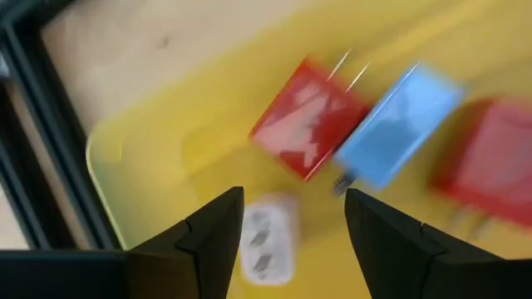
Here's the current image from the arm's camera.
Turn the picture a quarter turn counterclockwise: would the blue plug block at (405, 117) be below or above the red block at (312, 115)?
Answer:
Above
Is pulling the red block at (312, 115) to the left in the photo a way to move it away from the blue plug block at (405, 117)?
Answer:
Yes
